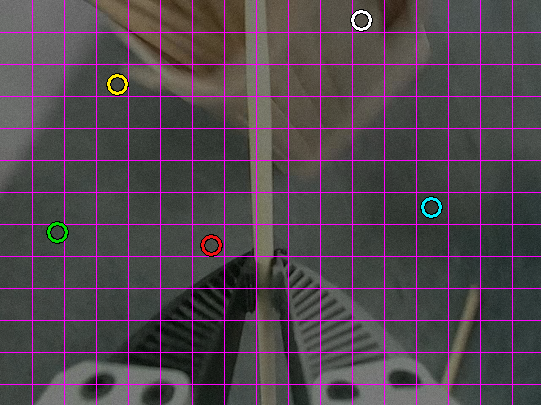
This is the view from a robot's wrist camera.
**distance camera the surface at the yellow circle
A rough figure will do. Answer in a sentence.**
The depth is 36 centimeters.

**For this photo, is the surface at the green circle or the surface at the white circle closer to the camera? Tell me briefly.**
Should be the surface at the white circle.

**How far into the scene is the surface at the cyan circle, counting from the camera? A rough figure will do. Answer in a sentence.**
That's 26 centimeters.

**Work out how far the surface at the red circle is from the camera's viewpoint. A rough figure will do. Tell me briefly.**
Somewhere near 31 centimeters.

